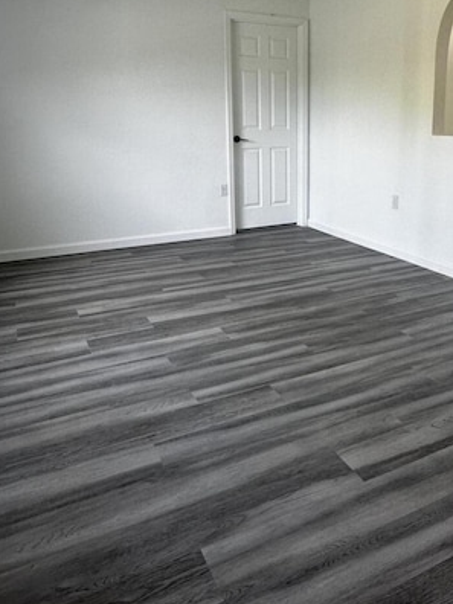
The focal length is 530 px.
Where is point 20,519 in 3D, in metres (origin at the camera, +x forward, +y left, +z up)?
(1.95, 0.63, -0.66)

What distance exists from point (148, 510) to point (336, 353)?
1.31 metres

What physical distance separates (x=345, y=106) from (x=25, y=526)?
167 inches

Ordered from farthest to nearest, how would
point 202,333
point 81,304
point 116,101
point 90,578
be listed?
point 116,101, point 81,304, point 202,333, point 90,578

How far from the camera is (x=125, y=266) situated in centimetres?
462

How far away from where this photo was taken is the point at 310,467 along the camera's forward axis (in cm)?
204

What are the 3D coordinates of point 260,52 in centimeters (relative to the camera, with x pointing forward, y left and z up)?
(506, -34, 254)

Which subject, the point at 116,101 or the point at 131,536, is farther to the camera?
the point at 116,101

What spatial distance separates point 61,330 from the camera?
339cm

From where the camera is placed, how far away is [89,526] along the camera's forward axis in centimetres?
189

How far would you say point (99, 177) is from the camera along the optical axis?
16.3 feet

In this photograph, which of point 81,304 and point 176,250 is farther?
point 176,250

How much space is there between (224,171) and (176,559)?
13.4ft

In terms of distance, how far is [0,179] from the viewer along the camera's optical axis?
4746 millimetres

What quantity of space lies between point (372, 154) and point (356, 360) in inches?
98.7

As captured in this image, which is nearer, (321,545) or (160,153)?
(321,545)

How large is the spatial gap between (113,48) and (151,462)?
151 inches

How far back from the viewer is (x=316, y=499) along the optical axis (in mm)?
1891

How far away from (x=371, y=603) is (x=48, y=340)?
7.52ft

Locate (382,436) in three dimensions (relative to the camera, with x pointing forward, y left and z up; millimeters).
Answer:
(2166, -630, -512)

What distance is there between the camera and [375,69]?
4.29 meters

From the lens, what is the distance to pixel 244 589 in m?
1.61

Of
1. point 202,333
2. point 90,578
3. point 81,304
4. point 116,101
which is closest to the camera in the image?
point 90,578
